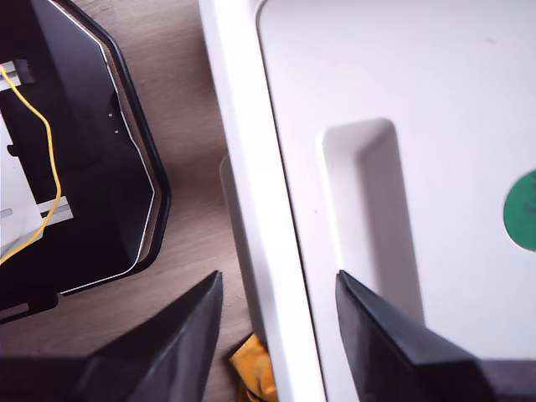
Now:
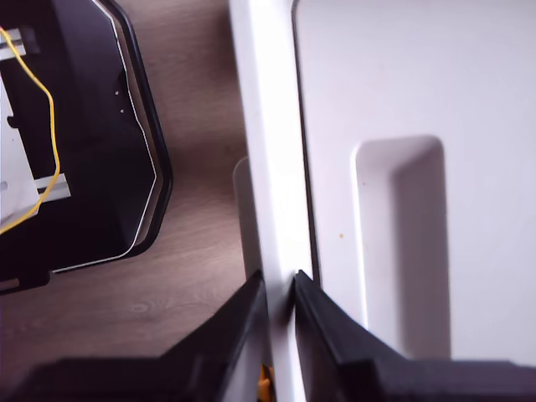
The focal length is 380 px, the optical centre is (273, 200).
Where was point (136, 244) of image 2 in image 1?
[139, 260]
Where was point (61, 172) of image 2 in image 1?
[62, 195]
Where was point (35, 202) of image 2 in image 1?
[39, 226]
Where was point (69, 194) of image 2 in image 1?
[71, 216]
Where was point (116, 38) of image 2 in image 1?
[106, 63]
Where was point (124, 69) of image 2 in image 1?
[115, 92]
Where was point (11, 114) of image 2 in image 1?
[10, 142]
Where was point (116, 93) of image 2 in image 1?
[110, 115]
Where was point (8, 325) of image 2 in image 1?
[20, 351]
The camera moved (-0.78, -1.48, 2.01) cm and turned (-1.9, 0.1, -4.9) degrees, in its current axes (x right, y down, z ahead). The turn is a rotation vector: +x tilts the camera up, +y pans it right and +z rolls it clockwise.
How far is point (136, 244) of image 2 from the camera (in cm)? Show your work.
Match in image 1: (139, 260)
Lens distortion: small
With the camera's turn undone = (139, 260) rotated by (1.9, -0.1, 4.9) degrees = (135, 236)
Shift in y = 236 - 244 = -8 px, too small to triangulate
Depth by eye ≈ 74.6 cm
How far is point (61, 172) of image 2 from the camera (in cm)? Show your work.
Match in image 1: (62, 195)
Lens distortion: small
With the camera's turn undone = (62, 195) rotated by (1.9, -0.1, 4.9) degrees = (62, 164)
Shift in y = 164 - 172 = -8 px, too small to triangulate
Depth by eye ≈ 67.5 cm
